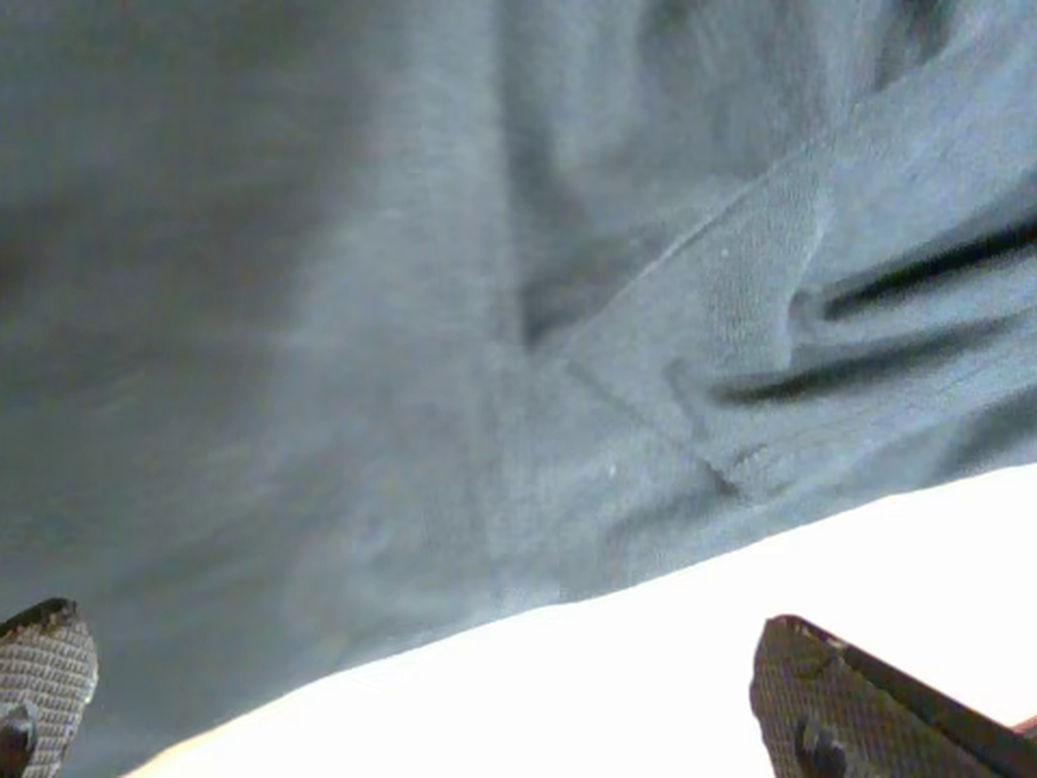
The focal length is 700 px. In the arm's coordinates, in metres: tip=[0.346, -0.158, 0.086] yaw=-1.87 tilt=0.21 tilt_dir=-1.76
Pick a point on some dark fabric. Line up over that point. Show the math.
Dark fabric: at (307, 327)
Where the gripper would land: (344, 369)
Gap right in the image ~ -0.009 m
Gap up in the image ~ 0.012 m
Image right, in the arm's axes = (cos(yaw), sin(yaw)) = (cos(-1.87), sin(-1.87)) = (-0.295, -0.956)
Image up, in the arm's axes = (-sin(yaw), cos(yaw)) = (0.956, -0.295)
Move = gap right * image right + gap up * image up = -0.009 * (-0.295, -0.956) + 0.012 * (0.956, -0.295) = (0.014, 0.005) m
Goal = tip + move = (0.346, -0.158) + (0.014, 0.005) = (0.360, -0.153) m
Distance to move = sqrt(0.014**2 + 0.005**2) = 0.015 m
Lined up to begin with (within 0.02 m)? 0.015 < 0.02, so yes
